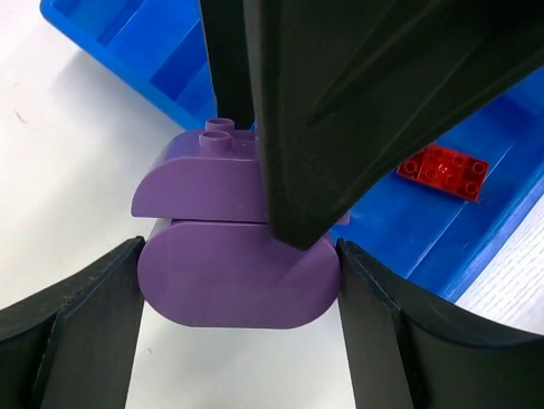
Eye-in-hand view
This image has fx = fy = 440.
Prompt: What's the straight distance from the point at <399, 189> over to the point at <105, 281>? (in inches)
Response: Looks like 11.4 in.

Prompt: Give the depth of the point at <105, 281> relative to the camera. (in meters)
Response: Approximately 0.106 m.

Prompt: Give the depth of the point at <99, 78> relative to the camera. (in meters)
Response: I'd estimate 0.383 m.

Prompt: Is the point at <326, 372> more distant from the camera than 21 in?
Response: No

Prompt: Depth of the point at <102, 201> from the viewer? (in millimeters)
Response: 374 mm, roughly.

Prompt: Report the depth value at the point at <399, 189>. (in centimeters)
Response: 35.7 cm.

